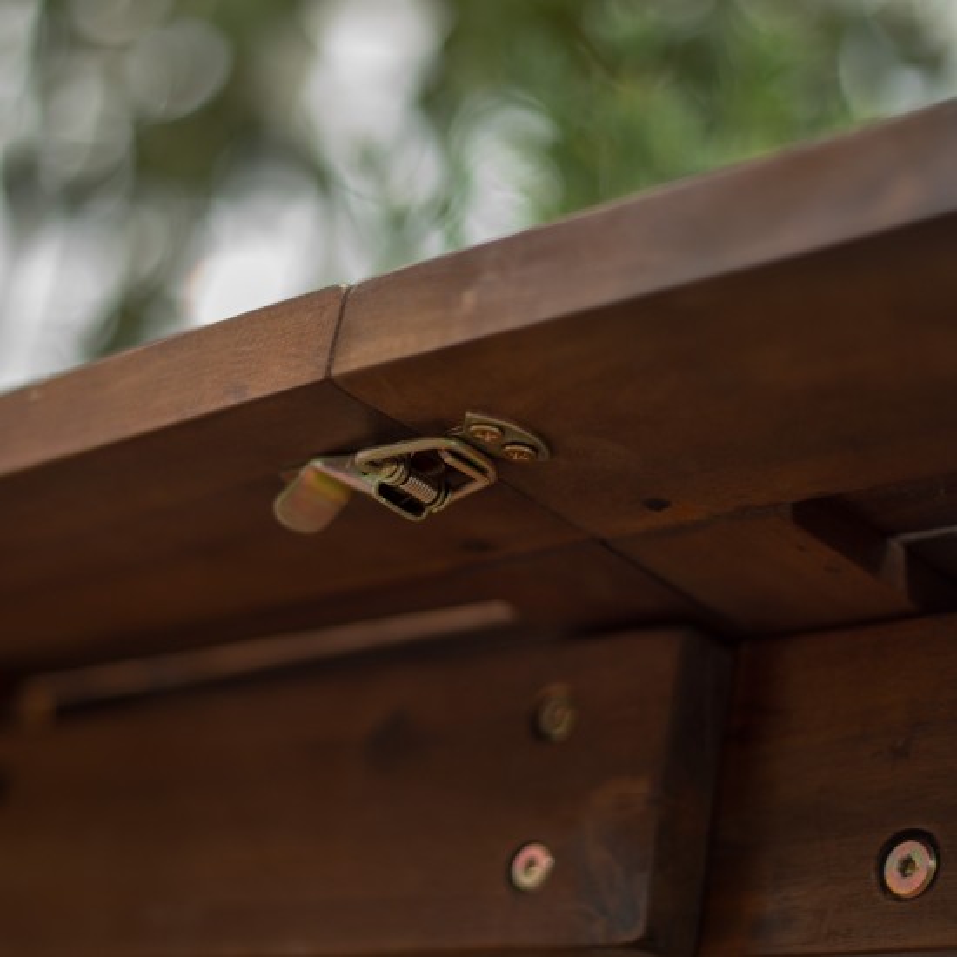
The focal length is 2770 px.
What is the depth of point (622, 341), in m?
0.569
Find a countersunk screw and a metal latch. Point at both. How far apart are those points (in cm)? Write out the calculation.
Countersunk screw: at (909, 865), depth ≈ 64.8 cm
Metal latch: at (406, 472), depth ≈ 62.7 cm
Offset across the image ≈ 14.9 cm
Depth offset = 64.8 − 62.7 = 2.1 cm
Total distance = √(offset across the image² + depth offset²) = √(14.9² + 2.1²) = 15.0 cm
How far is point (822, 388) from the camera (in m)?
0.573
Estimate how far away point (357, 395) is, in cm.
61.1
